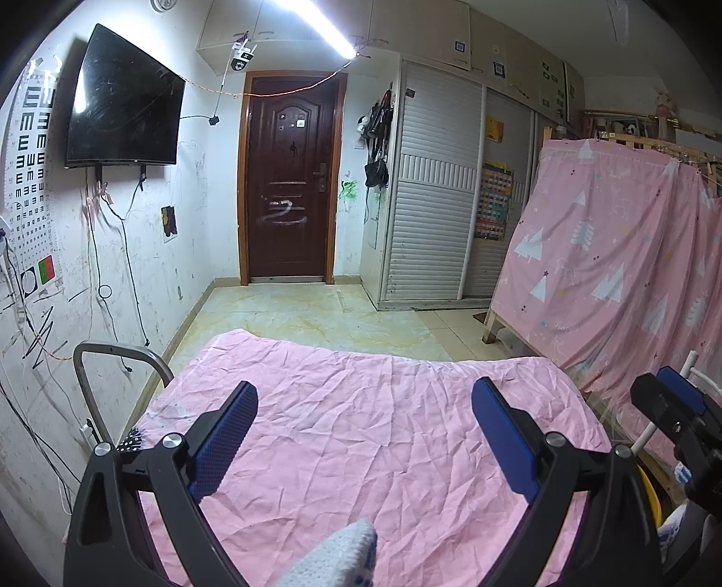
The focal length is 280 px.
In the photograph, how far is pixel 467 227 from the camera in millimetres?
2074

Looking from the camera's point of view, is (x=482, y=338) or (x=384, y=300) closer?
(x=482, y=338)

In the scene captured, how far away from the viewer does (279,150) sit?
2.084 metres

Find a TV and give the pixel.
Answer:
(122, 104)

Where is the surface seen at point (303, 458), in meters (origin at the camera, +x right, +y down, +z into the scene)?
(-0.057, 0.144, 0.233)

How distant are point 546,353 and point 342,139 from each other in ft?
7.401

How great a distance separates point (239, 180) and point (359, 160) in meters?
1.072

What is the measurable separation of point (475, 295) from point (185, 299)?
244.1 cm

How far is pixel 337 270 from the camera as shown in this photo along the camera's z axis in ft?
8.774

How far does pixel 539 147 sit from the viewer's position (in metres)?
1.872

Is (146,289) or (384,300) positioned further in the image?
(384,300)

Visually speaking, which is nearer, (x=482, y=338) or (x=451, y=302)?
(x=482, y=338)

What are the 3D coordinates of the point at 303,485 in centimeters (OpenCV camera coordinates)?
(-5.3, 15.7, 20.5)

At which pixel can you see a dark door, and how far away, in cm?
(289, 181), 223.2 cm

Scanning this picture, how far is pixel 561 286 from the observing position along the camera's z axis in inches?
49.02

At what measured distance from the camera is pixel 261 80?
169.6 cm

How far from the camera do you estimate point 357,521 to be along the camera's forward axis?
0.177m

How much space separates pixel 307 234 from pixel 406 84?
1.583m

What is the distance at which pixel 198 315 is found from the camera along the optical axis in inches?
75.10

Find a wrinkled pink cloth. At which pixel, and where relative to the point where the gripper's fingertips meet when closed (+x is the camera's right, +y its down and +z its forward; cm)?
[361,429], offset (-0.1, 9.5, 14.4)
